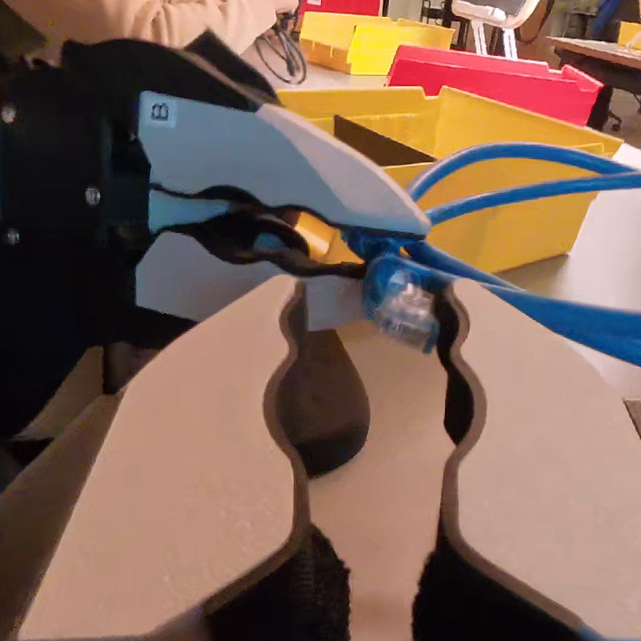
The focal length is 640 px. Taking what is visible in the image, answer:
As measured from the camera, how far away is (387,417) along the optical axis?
0.335 m

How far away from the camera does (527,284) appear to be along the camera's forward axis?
49.1 centimetres

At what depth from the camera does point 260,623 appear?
7.1cm

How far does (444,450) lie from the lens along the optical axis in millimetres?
314

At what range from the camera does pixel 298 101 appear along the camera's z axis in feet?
1.854

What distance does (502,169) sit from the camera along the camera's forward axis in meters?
0.434

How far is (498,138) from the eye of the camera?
0.603m

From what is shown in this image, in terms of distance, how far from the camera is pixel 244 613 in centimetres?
6.9
